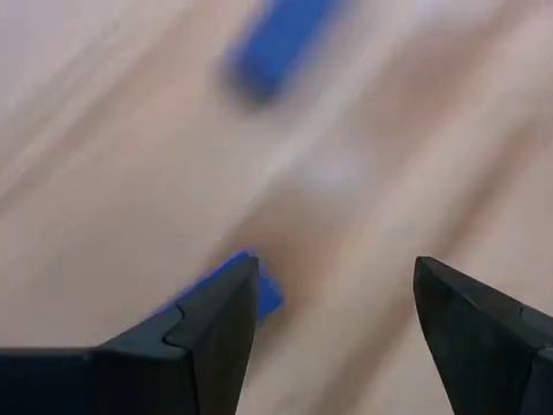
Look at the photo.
Can you tell if the surface at [351, 113] is more than 6 cm away from the camera? yes
What's the z-distance of the surface at [21, 128] from the camera? Give it in centimeters. Leave out the unit. 14.1
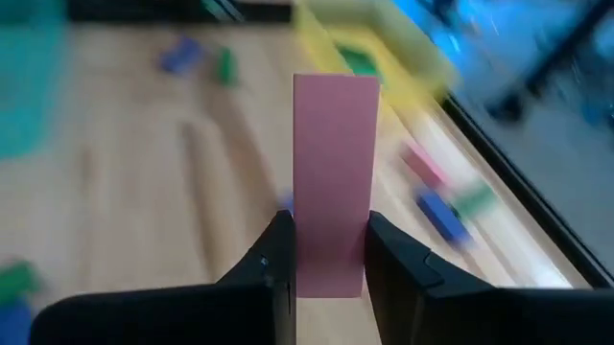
Can you tell if the surface at [276, 118] is more than 100 cm away from the camera? no
What's the z-distance of the surface at [226, 80] from the camera? Give it in centimeters. Leave out the unit. 44.0
